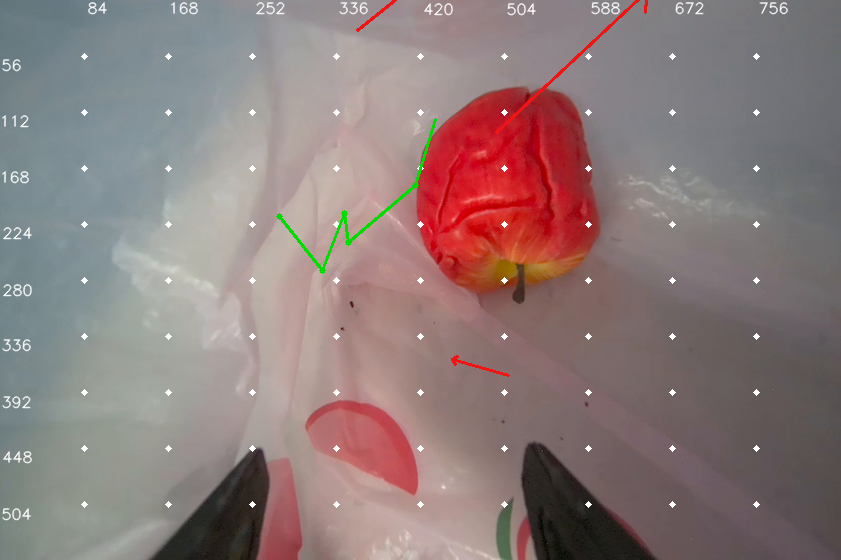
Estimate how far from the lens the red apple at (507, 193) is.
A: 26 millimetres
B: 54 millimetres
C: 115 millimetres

C: 115 millimetres

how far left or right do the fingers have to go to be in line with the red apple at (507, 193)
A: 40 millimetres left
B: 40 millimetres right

B: 40 millimetres right

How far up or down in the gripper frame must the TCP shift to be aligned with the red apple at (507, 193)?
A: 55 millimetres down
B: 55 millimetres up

B: 55 millimetres up

